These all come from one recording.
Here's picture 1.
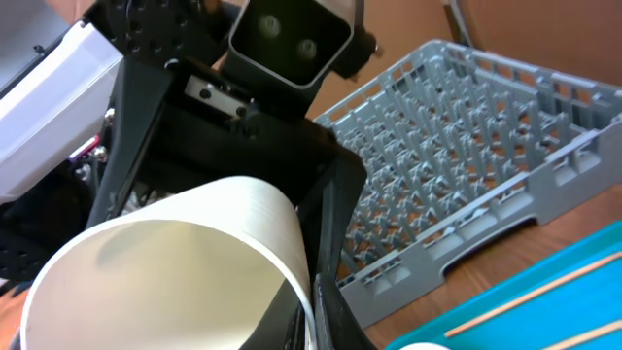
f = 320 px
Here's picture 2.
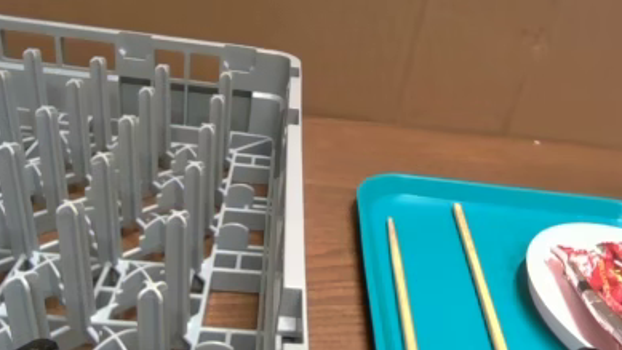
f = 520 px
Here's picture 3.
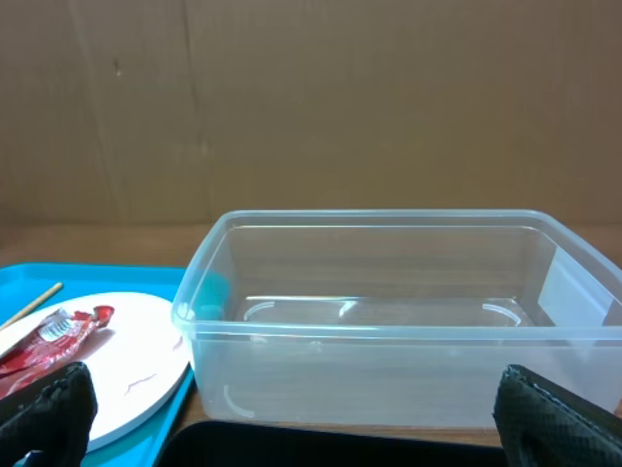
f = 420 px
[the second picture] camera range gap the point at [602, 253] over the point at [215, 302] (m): 0.072
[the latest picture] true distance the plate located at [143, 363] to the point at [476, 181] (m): 0.487
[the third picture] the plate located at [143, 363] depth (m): 0.346
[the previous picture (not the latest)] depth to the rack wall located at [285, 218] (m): 0.248
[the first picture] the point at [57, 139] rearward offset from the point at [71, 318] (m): 0.139
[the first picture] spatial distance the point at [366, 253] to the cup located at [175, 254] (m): 0.463
